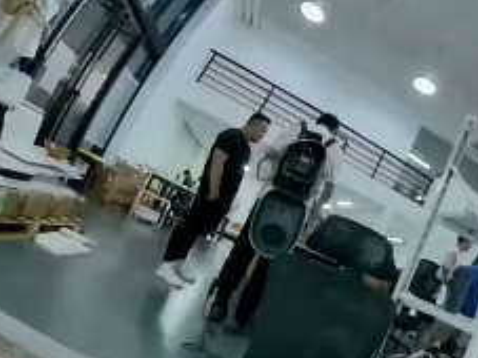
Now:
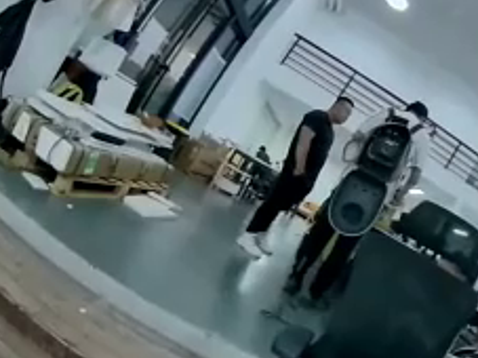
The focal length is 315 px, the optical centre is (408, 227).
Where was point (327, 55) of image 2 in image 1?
[244, 70]
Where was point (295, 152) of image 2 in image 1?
[209, 176]
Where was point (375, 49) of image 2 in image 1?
[294, 61]
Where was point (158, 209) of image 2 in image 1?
[72, 245]
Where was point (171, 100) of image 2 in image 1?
[82, 126]
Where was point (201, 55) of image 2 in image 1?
[112, 77]
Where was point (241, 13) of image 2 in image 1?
[153, 31]
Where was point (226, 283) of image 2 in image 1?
[146, 317]
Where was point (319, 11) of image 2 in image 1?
[234, 25]
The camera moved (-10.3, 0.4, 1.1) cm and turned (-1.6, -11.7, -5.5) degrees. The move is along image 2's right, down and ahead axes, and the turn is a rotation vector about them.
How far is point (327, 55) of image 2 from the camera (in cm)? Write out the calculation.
In image 1: (244, 70)
Lens distortion: too large to triangulate
Estimated depth ≈ 616.6 cm
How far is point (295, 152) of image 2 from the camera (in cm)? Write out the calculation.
In image 1: (209, 176)
Lens distortion: too large to triangulate
Estimated depth ≈ 248.3 cm
